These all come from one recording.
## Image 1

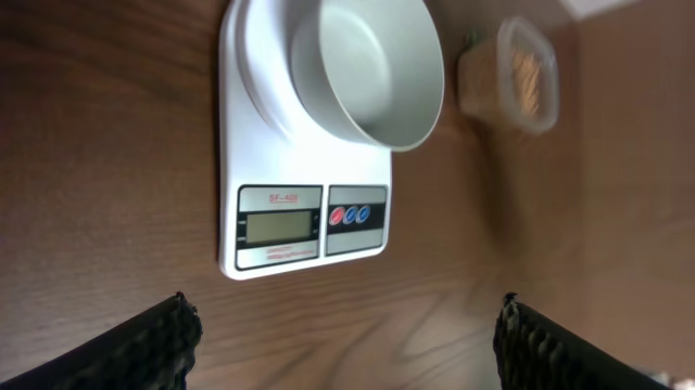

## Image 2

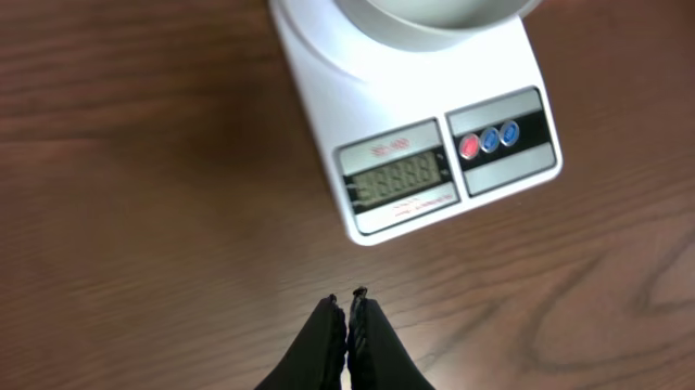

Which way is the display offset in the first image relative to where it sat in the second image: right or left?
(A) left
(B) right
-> (A) left
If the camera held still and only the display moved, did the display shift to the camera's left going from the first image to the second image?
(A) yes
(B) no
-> (B) no
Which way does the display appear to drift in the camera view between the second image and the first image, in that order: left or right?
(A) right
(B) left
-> (B) left
